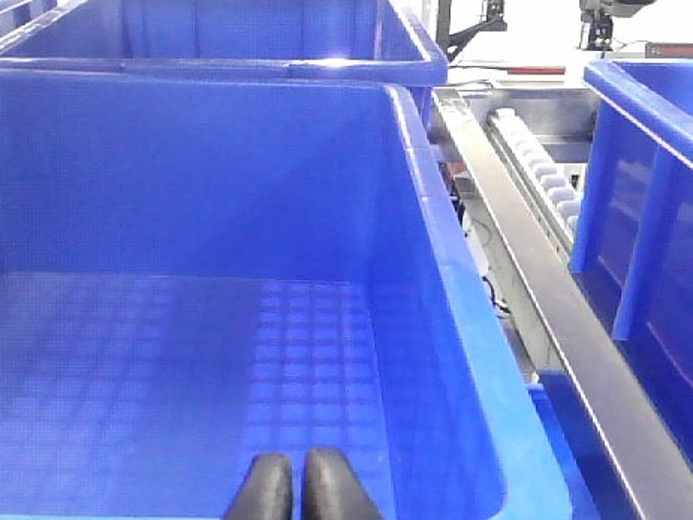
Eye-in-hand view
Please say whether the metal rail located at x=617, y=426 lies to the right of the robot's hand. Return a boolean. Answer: true
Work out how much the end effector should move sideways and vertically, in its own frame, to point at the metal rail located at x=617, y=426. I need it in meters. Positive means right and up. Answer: 0.162, -0.118
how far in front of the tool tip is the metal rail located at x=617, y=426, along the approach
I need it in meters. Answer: 0.226
